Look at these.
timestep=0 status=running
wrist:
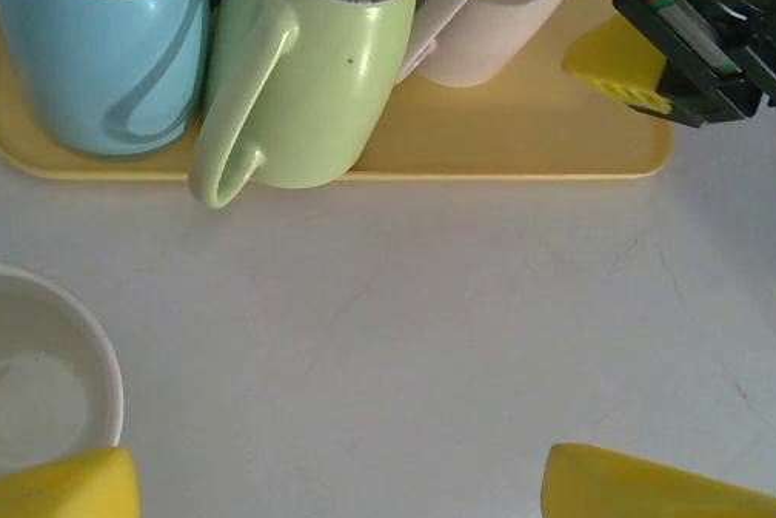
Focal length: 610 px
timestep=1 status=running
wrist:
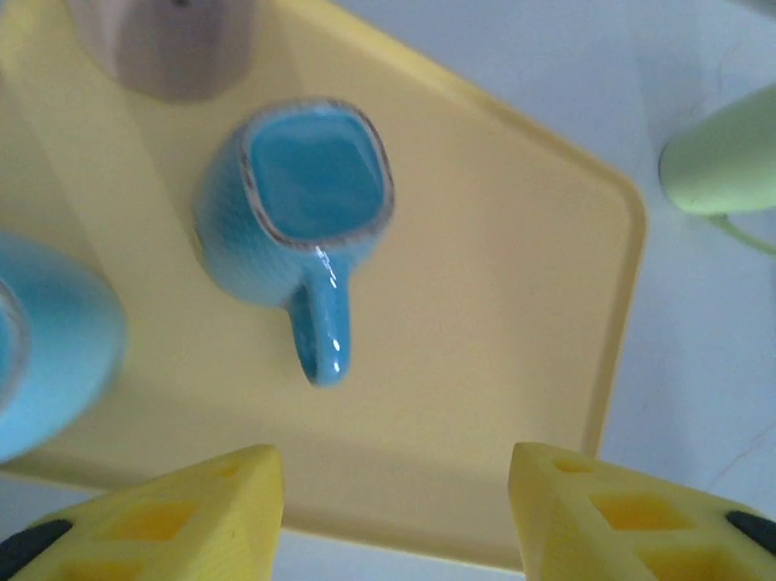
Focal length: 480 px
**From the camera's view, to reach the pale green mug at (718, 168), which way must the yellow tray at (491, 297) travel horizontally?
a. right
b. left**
a. right

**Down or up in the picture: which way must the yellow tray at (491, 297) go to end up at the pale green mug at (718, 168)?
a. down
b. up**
b. up

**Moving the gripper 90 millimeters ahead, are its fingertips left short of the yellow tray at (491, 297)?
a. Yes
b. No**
a. Yes

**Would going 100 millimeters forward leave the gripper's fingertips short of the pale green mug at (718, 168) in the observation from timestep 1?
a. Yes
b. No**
a. Yes

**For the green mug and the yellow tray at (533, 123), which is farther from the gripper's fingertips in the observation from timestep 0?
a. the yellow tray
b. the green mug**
a. the yellow tray

